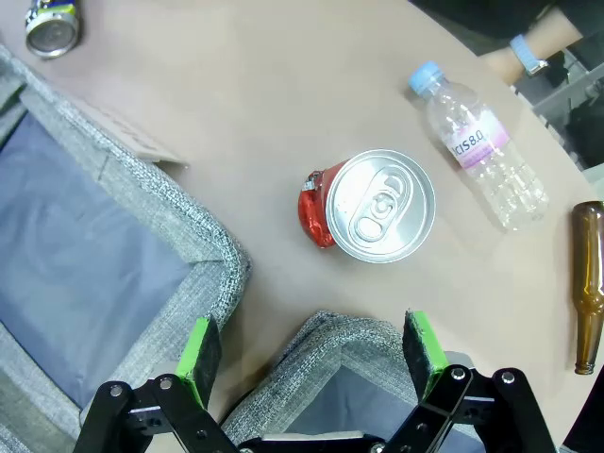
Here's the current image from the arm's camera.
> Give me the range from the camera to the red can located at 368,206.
Estimated at 14.9 cm.
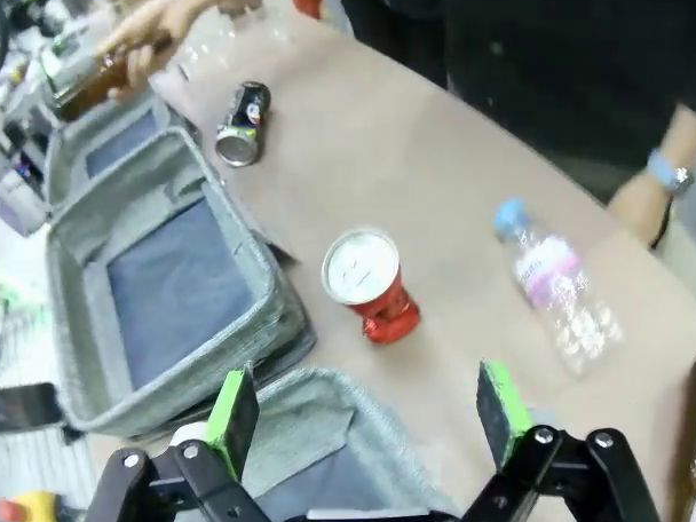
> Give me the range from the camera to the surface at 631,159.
Estimated at 41.0 cm.
